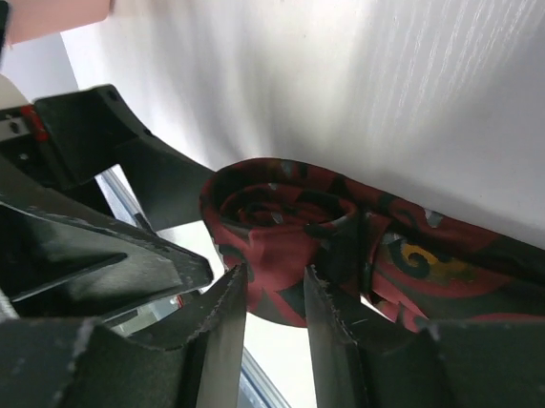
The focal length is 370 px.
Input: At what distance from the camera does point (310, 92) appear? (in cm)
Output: ~18 centimetres
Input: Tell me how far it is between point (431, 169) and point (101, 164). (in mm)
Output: ~190 millimetres
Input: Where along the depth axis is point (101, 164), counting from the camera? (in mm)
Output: ~229 millimetres
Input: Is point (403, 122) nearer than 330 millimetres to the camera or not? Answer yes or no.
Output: Yes
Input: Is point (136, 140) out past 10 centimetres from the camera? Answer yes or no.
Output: Yes
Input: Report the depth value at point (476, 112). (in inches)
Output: ~5 inches
